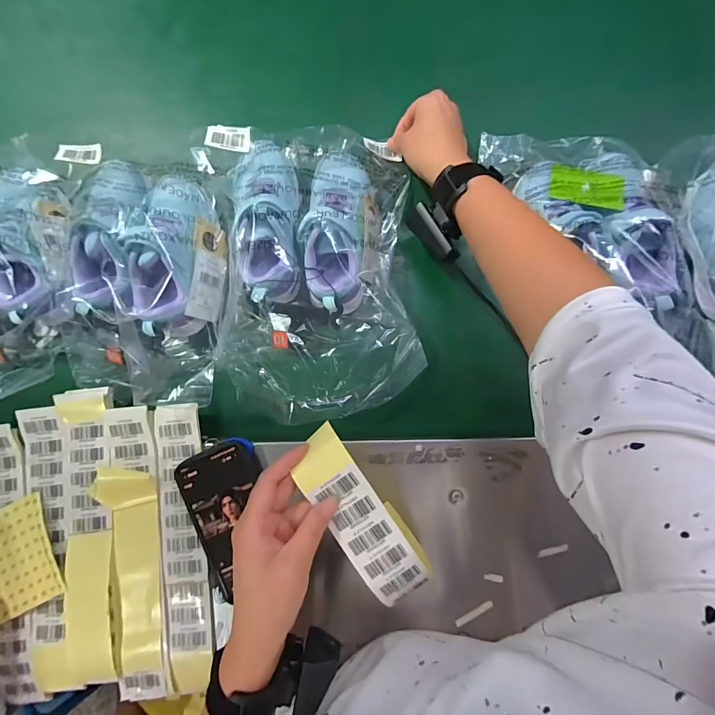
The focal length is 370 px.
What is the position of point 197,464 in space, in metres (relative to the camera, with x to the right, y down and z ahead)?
(-0.178, 0.118, 0.406)

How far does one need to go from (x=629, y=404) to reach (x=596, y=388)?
19mm

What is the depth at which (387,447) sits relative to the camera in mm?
409

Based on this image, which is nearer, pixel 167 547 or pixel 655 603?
pixel 655 603

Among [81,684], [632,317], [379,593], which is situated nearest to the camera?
[632,317]

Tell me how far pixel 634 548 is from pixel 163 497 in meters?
0.431

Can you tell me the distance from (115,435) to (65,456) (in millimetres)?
67

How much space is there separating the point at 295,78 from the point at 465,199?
1.081ft

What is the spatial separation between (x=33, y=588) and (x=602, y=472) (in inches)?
22.40

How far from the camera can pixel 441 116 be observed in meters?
0.381

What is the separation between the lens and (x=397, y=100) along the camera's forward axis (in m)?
0.526

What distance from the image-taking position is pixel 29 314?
1.342 ft

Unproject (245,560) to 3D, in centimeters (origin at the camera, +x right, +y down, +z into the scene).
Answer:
(-8.6, 15.6, 28.0)

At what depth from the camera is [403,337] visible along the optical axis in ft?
1.306

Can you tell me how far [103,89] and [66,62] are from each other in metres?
0.082

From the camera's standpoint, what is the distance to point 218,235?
0.441m

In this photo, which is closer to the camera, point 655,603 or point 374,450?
point 655,603

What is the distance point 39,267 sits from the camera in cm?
41.3

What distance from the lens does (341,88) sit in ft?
1.680

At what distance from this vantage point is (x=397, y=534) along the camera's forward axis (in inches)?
12.49

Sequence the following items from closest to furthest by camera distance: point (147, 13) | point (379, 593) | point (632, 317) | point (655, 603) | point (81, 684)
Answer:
point (655, 603) < point (632, 317) < point (379, 593) < point (81, 684) < point (147, 13)

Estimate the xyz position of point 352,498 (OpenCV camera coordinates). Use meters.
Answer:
(-0.004, 0.122, 0.316)

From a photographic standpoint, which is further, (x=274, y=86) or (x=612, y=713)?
(x=274, y=86)
